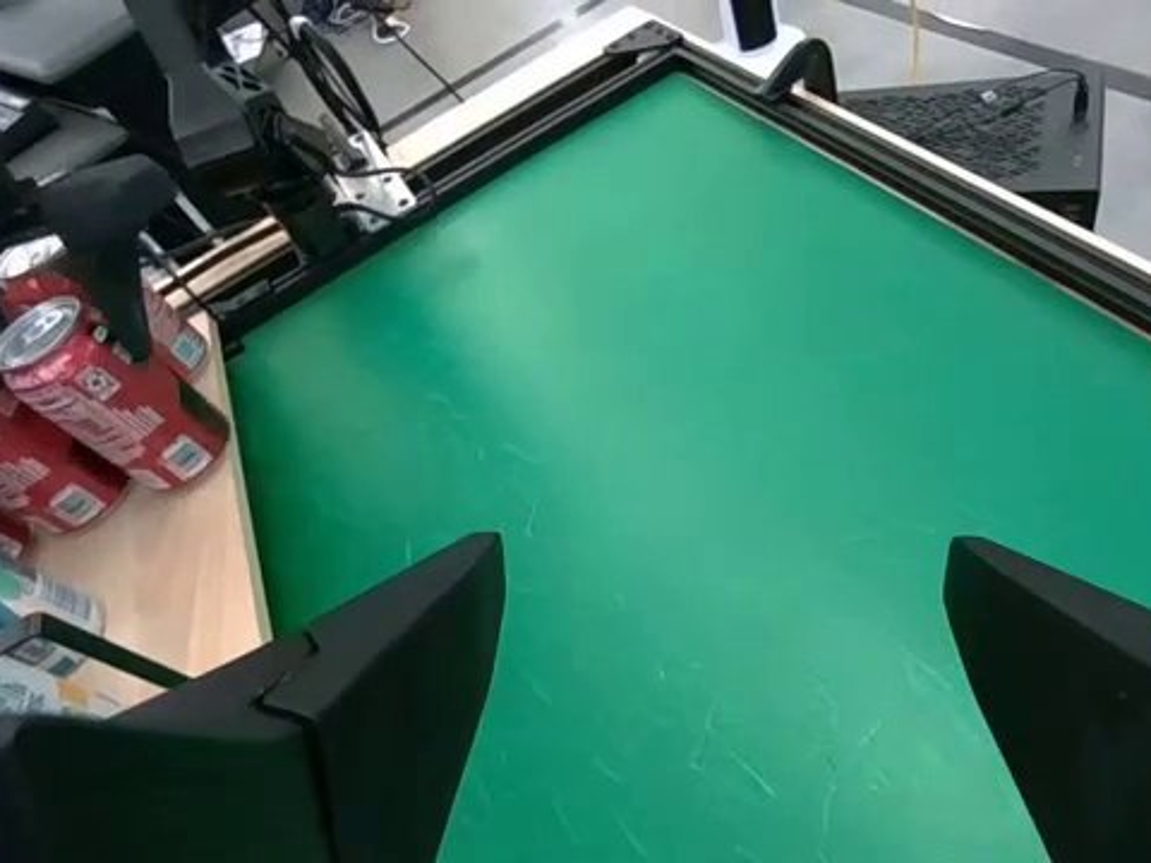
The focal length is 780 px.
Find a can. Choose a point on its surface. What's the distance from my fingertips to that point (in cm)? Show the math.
Where the fingertips would meet: pixel (733, 567), depth ≈ 10.9 cm
Can: pixel (123, 406), depth ≈ 45.3 cm
Forward = object depth − fingertip depth = 45.3 − 10.9 = 34.4 cm
Right of the fingertips ≈ -32.5 cm
Down from the fingertips ≈ -3.5 cm
Straight-line distance = √(forward² + right² + down²) = √(34.4² + (-32.5)² + (-3.5)²) = 47.5 cm
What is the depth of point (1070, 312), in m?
0.447
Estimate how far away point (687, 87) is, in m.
0.721
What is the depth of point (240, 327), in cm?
67.4
